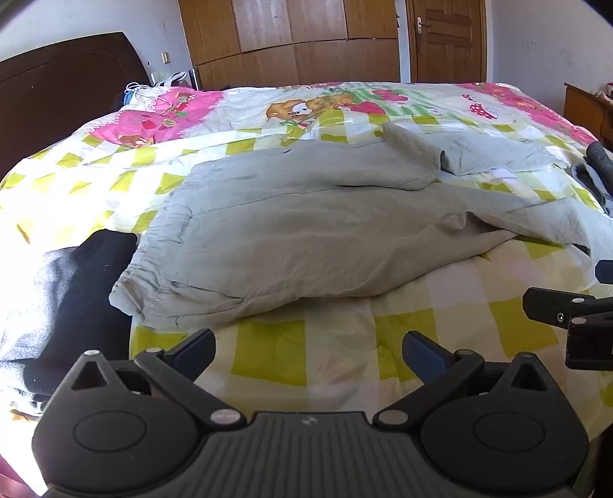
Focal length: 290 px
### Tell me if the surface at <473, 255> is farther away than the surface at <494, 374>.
yes

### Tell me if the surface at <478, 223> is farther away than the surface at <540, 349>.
yes

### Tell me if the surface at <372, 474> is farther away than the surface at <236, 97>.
no

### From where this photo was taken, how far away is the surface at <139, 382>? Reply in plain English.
About 75 millimeters.

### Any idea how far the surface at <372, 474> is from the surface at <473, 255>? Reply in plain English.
Around 263 millimeters.

